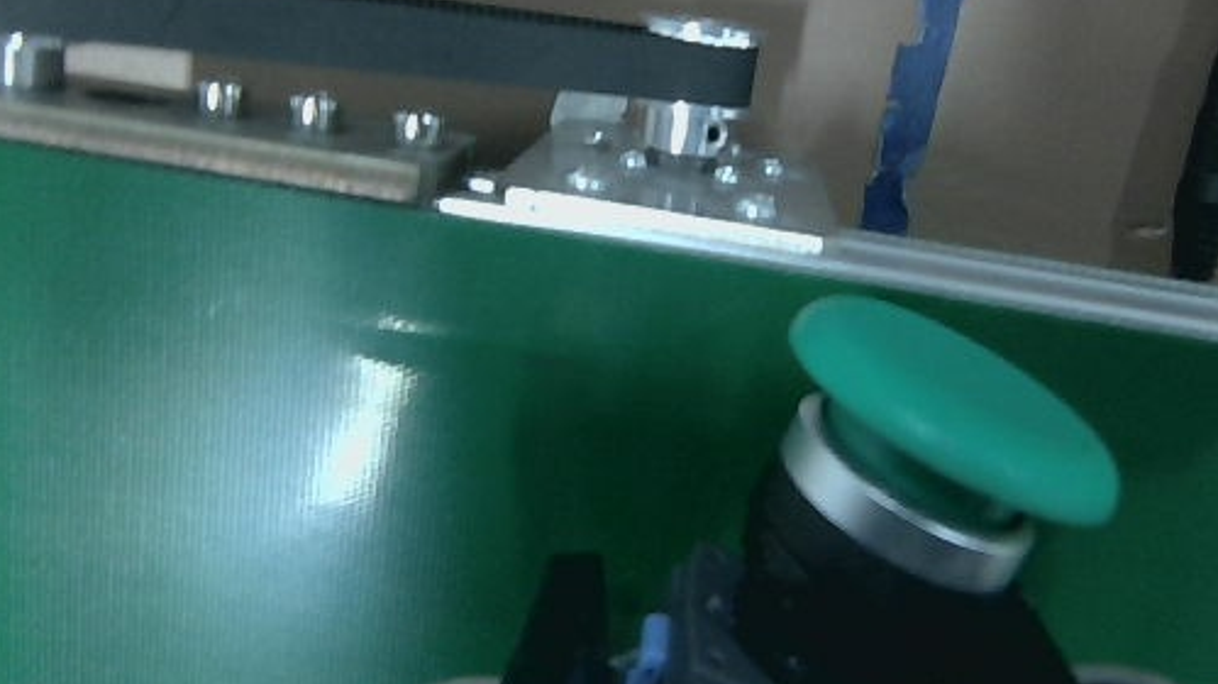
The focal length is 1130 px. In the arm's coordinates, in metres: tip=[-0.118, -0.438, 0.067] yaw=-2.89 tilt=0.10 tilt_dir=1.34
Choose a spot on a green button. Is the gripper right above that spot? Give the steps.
Green button: at (918, 384)
Spot straight below the gripper: (757, 409)
Error right in the picture ≈ 0.018 m
Error up in the picture ≈ 0.044 m
Picture right, in the arm's axes = (cos(yaw), sin(yaw)) = (cos(-2.89), sin(-2.89)) = (-0.969, -0.249)
Picture up, in the arm's axes = (-sin(yaw), cos(yaw)) = (0.249, -0.969)
Move = error right × picture right + error up × picture up = 0.018 × (-0.969, -0.249) + 0.044 × (0.249, -0.969) = (-0.006, -0.047) m
Goal = tip + move = (-0.118, -0.438) + (-0.006, -0.047) = (-0.124, -0.485) m
Length of the move = √((-0.006)² + (-0.047)²) = 0.047 m
Lined up (within 0.02 m)? 0.047 ≥ 0.02, so no
